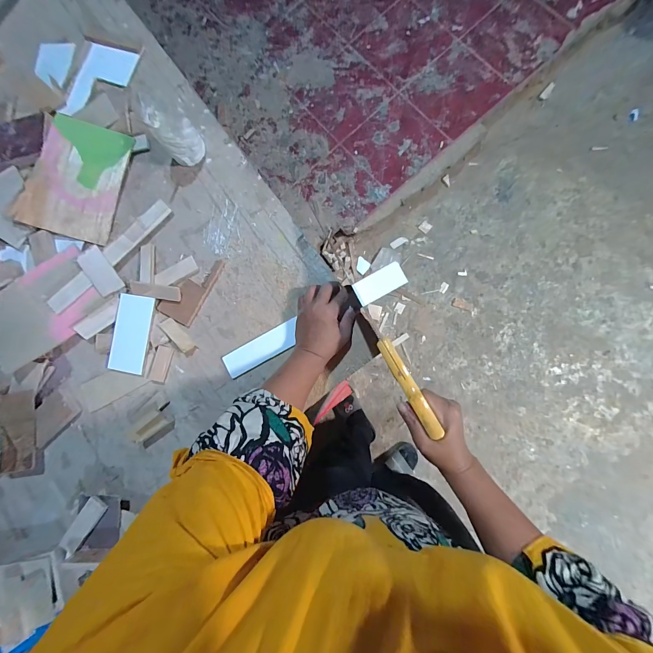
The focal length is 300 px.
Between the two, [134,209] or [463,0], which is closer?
[134,209]

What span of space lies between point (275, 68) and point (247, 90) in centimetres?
14.0

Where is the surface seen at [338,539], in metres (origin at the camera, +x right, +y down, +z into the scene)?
(0.010, 0.183, 0.256)

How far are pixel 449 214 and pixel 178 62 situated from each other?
4.190 ft

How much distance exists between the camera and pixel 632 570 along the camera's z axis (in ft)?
3.21

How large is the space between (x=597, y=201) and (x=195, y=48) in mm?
1722

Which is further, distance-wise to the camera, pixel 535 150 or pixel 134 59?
pixel 535 150

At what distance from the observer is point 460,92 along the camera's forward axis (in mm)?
1102

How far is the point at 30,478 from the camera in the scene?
51.7cm

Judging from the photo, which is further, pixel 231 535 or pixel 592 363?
pixel 592 363

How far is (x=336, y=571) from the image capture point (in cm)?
21.8

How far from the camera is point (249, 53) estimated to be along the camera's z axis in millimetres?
1211

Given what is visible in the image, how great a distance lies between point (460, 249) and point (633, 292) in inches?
24.56

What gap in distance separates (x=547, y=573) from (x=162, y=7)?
2085 mm

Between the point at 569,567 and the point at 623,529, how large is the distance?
111.2 centimetres

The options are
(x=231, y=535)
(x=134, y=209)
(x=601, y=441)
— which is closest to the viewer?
(x=231, y=535)

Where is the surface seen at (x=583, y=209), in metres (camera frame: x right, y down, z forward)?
(0.980, -0.448, 1.137)

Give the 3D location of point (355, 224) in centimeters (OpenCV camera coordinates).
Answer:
(11.0, -38.7, 112.7)

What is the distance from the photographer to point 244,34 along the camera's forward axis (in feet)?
4.03

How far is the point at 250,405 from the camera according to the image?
1.181ft

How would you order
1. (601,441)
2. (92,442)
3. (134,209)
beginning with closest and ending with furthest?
(92,442) → (134,209) → (601,441)

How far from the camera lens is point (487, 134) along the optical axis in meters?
1.12

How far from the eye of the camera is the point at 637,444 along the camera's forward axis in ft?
3.38
